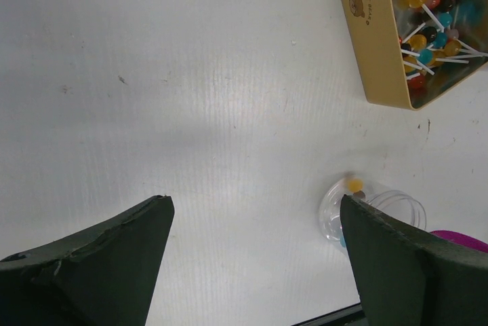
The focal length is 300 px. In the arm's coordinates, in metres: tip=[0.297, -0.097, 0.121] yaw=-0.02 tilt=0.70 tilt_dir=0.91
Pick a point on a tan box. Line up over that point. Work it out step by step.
Tan box: at (378, 18)
Going straight down, the gripper lands at: (198, 151)
Error right in the picture ≈ 0.134 m
Error up in the picture ≈ 0.100 m
Picture right, in the arm's axes = (cos(yaw), sin(yaw)) = (cos(-0.02), sin(-0.02)) = (1.000, -0.020)
Picture up, in the arm's axes = (-sin(yaw), cos(yaw)) = (0.020, 1.000)
Move = error right · picture right + error up · picture up = 0.134 · (1.000, -0.020) + 0.100 · (0.020, 1.000) = (0.136, 0.097) m
Target = tip + move = (0.297, -0.097) + (0.136, 0.097) = (0.433, 0.000) m
Distance to move = √(0.136² + 0.097²) = 0.167 m
Lined up already (within 0.02 m)? 0.167 ≥ 0.02, so no
